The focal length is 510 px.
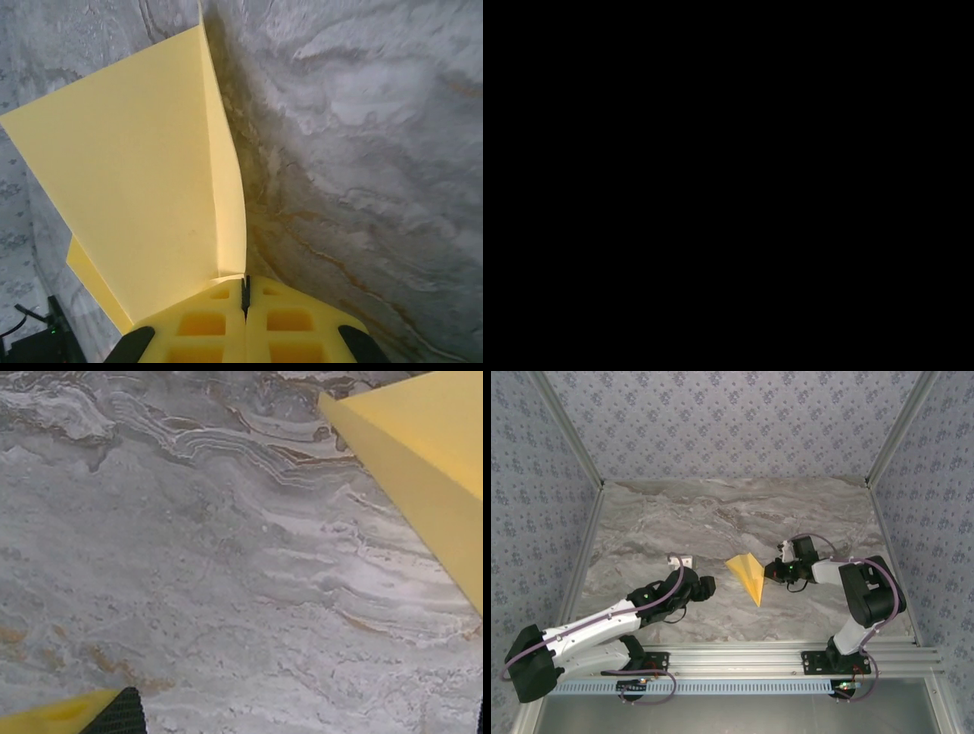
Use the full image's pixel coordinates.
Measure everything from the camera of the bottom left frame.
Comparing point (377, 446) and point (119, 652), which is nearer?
point (119, 652)

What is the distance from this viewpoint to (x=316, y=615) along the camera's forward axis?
217 mm

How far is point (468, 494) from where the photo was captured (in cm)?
21.9

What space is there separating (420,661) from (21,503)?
0.18 metres

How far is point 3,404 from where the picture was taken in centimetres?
20.5

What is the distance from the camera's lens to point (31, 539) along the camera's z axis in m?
0.20

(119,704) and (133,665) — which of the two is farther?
(133,665)

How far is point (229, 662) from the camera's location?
0.670ft

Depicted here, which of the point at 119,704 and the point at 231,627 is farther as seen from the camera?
the point at 231,627

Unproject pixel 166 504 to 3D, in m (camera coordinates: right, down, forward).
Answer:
(-0.030, -0.020, 0.212)

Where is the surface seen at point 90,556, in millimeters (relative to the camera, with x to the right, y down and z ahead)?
(-57, 1, 200)

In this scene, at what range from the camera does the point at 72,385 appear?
21.3 centimetres

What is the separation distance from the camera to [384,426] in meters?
0.23

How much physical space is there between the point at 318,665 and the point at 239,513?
0.07m

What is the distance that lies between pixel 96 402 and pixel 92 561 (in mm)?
67

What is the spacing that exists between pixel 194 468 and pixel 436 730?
0.514ft

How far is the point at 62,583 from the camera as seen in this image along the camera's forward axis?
196mm
